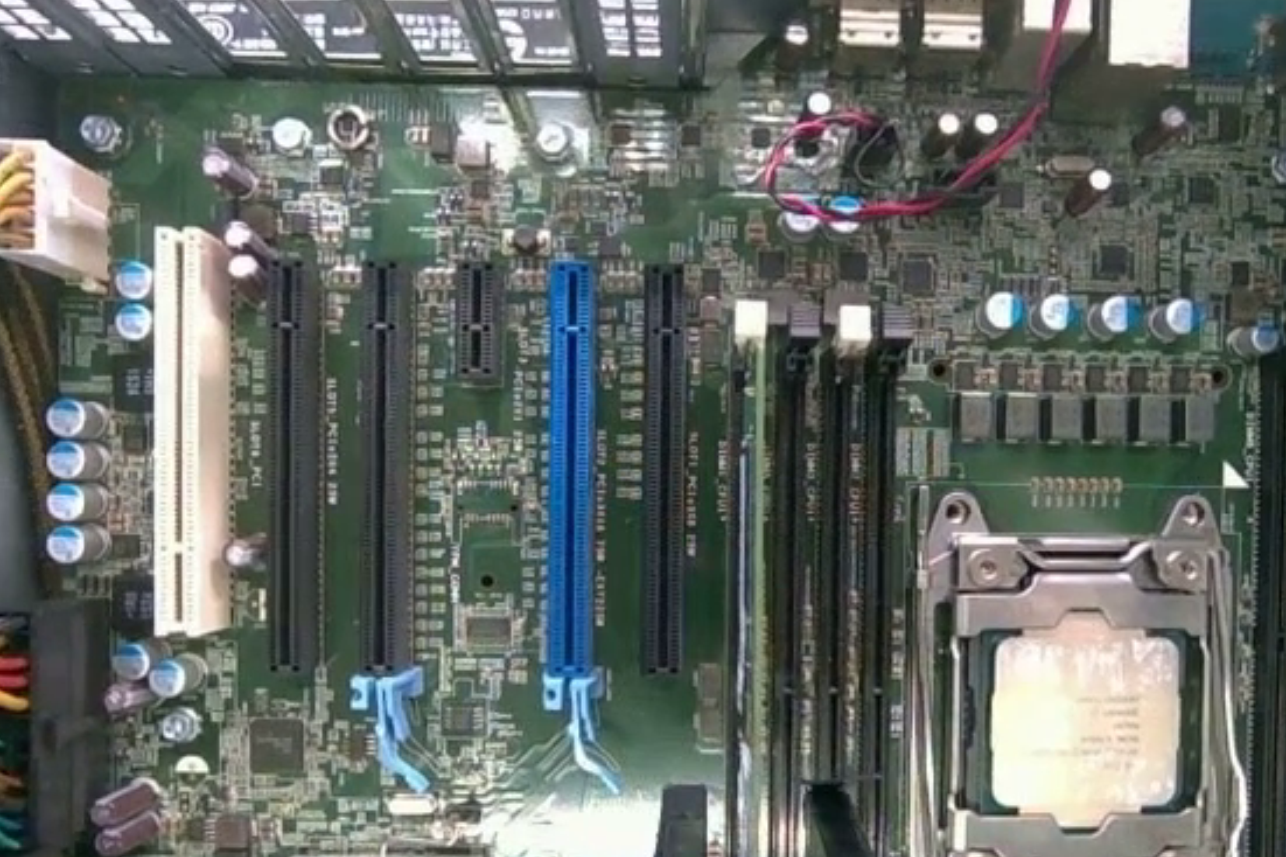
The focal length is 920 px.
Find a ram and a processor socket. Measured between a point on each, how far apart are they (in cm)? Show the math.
Ram: at (766, 610), depth ≈ 20.9 cm
Processor socket: at (1091, 720), depth ≈ 20.8 cm
Gap in the image plane ≈ 7.8 cm
Depth gap = 20.9 - 20.8 = 0.1 cm
Total distance = √(gap in the image plane² + depth gap²) = √(7.8² + 0.1²) = 7.8 cm
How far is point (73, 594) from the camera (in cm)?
20.4
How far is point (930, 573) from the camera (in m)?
0.211
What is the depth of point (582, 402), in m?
0.202
